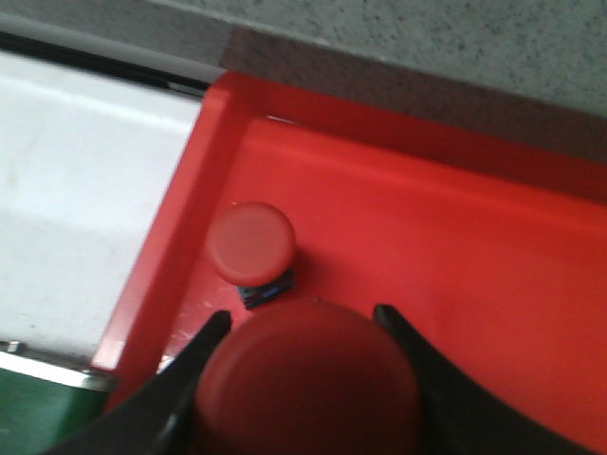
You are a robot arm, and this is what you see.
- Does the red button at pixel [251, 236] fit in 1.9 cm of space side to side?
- No.
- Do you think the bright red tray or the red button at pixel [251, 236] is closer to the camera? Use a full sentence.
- Comparing the bright red tray with the red button at pixel [251, 236], the nearer to the camera is the red button.
